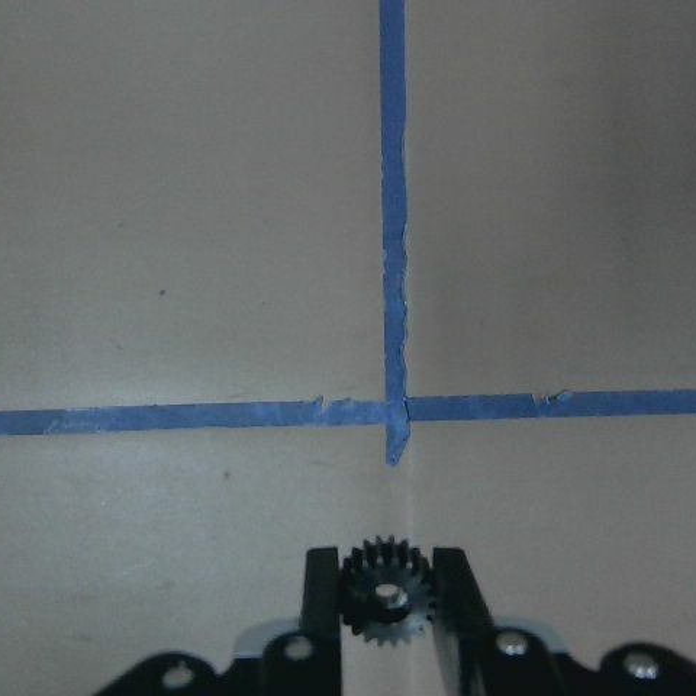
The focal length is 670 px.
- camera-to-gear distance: 14.8 centimeters
